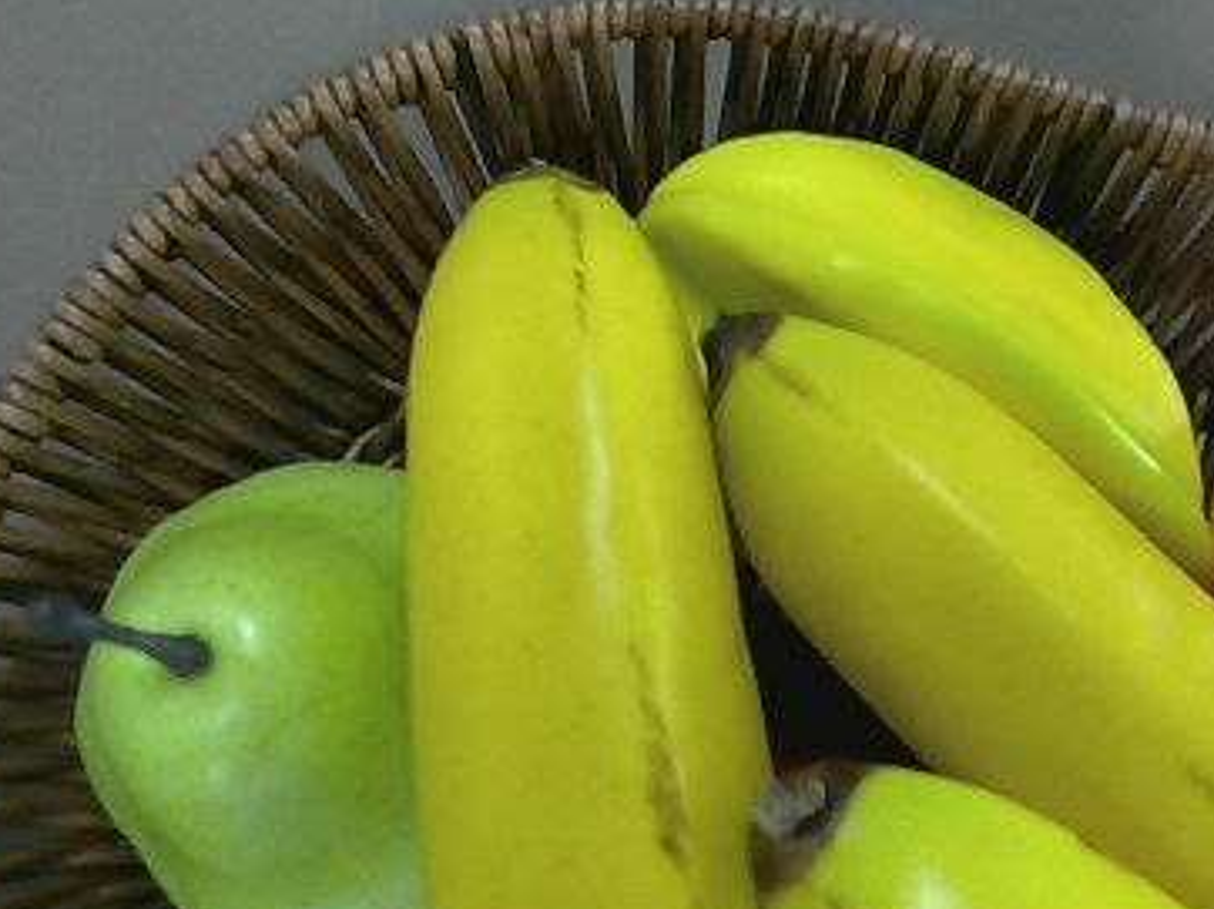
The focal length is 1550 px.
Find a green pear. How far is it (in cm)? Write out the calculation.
Location: (239, 722)
Opposite edges: (77, 734), (412, 718)
Span in the image = sqrt((412 - 77)**2 + (734 - 718)**2) = 335 px
Actual span ~ 4.0 cm
Depth = focal length * actual span / span in the image = 1550 * 4.0 / 335 = 18.5 cm
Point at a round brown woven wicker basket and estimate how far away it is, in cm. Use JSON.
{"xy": [233, 337], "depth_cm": 24.7}
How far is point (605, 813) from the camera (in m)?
0.170
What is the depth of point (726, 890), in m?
0.173
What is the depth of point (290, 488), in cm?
21.9
